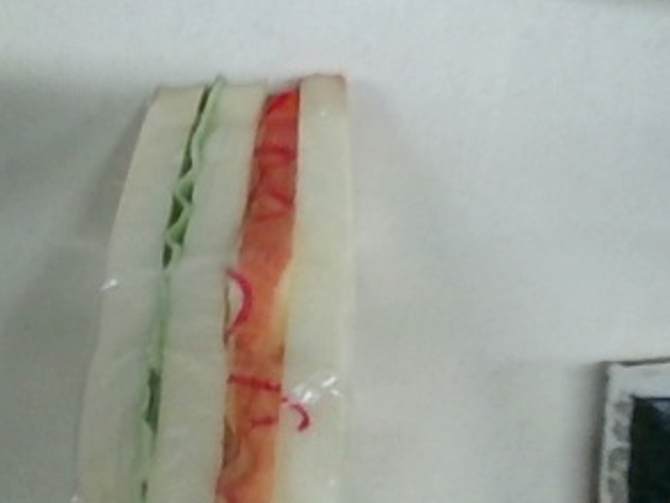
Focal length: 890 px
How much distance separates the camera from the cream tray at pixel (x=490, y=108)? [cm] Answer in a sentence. The distance between the lens and the cream tray at pixel (x=490, y=108) is 22.5 cm.
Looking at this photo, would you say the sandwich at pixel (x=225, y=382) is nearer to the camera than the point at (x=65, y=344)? yep
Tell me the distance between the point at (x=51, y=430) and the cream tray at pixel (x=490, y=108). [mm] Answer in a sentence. Measured in 3D, the distance from the point at (x=51, y=430) to the cream tray at pixel (x=490, y=108) is 141 mm.
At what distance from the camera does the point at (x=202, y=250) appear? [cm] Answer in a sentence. The depth of the point at (x=202, y=250) is 15.6 cm.
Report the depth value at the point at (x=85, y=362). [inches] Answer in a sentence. Measured from the camera, the point at (x=85, y=362) is 8.9 in away.
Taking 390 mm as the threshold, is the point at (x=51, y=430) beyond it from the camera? nope
